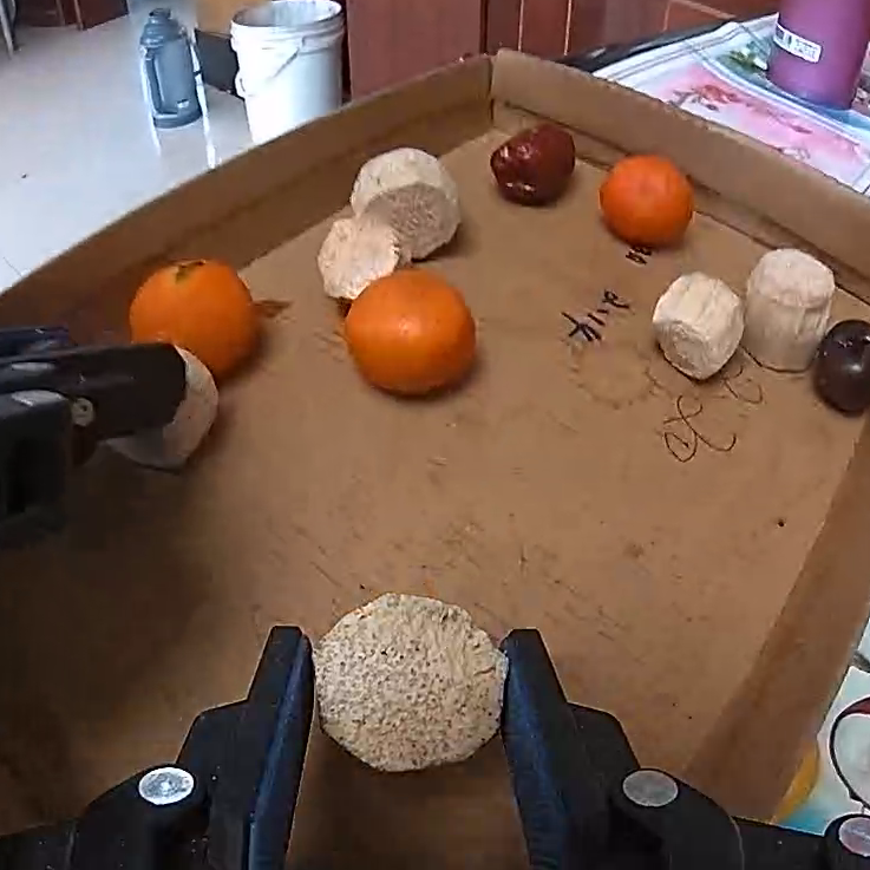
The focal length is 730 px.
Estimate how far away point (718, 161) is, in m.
0.24
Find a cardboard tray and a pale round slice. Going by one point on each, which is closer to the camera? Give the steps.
Cardboard tray: at (693, 542), depth ≈ 16.3 cm
Pale round slice: at (411, 680), depth ≈ 11.2 cm
Compare the depths: 11.2 < 16.3
Answer: pale round slice
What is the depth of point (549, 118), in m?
0.28
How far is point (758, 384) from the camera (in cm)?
19.6
